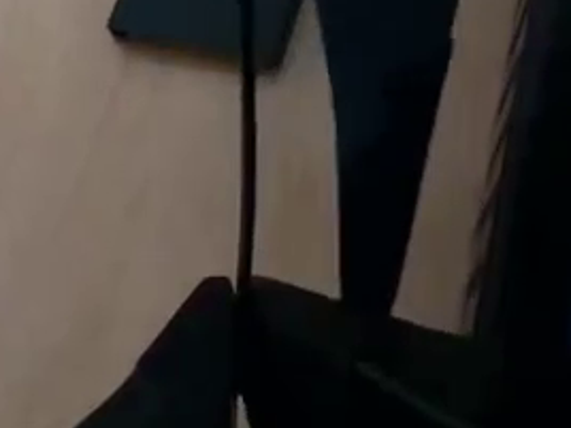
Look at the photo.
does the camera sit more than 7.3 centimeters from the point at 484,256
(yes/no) Yes
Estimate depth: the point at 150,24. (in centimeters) It's roughly 18.4 centimeters from the lens.
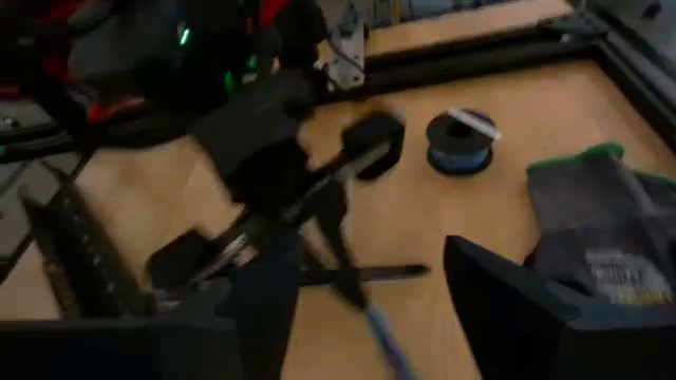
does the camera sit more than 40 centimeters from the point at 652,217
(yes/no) No
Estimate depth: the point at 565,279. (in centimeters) It's roughly 23.6 centimeters from the lens.
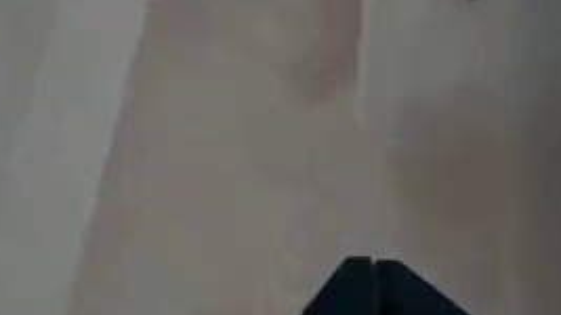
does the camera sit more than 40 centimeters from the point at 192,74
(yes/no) No
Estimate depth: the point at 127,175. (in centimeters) It's roughly 23.1 centimeters from the lens.
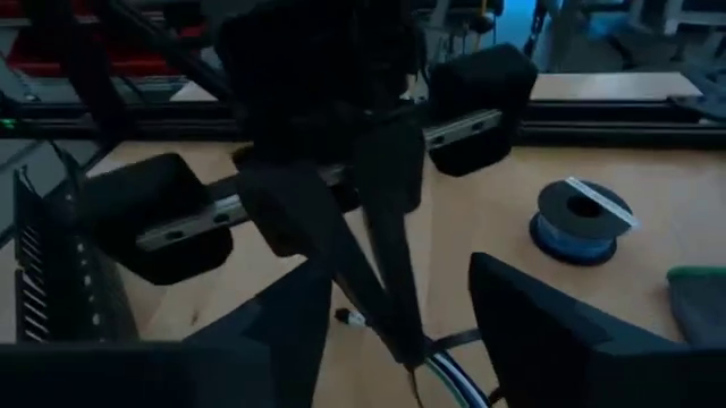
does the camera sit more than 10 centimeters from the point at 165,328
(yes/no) Yes
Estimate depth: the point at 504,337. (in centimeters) It's roughly 8.5 centimeters from the lens.
